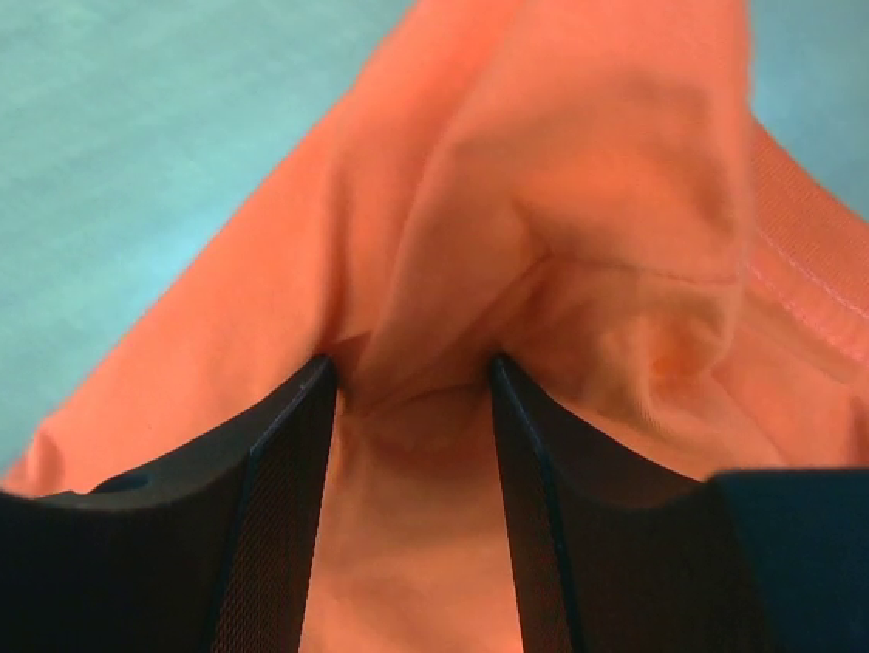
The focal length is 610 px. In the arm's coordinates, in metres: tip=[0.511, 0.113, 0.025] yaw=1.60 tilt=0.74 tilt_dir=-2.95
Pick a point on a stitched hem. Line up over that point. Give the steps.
Stitched hem: pixel (832, 300)
Going straight down, the gripper lands at: (409, 368)
Error right in the picture ≈ 0.098 m
Error up in the picture ≈ 0.016 m
Picture right, in the arm's axes = (cos(yaw), sin(yaw)) = (cos(1.60), sin(1.60)) = (-0.029, 1.000)
Picture up, in the arm's axes = (-sin(yaw), cos(yaw)) = (-1.000, -0.029)
Move = error right · picture right + error up · picture up = 0.098 · (-0.029, 1.000) + 0.016 · (-1.000, -0.029) = (-0.019, 0.098) m
Goal = tip + move = (0.511, 0.113) + (-0.019, 0.098) = (0.492, 0.211) m
Length of the move = √((-0.019)² + 0.098²) = 0.100 m
Lined up before moving (within 0.02 m)? 0.100 ≥ 0.02, so no
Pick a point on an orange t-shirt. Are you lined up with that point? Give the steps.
Orange t-shirt: pixel (600, 146)
Going straight down, the gripper lands at: (409, 368)
Error right in the picture ≈ 0.045 m
Error up in the picture ≈ 0.052 m
Picture right, in the arm's axes = (cos(yaw), sin(yaw)) = (cos(1.60), sin(1.60)) = (-0.029, 1.000)
Picture up, in the arm's axes = (-sin(yaw), cos(yaw)) = (-1.000, -0.029)
Move = error right · picture right + error up · picture up = 0.045 · (-0.029, 1.000) + 0.052 · (-1.000, -0.029) = (-0.053, 0.043) m
Goal = tip + move = (0.511, 0.113) + (-0.053, 0.043) = (0.458, 0.156) m
Length of the move = √((-0.053)² + 0.043²) = 0.068 m
Lined up (within 0.02 m)? 0.068 ≥ 0.02, so no
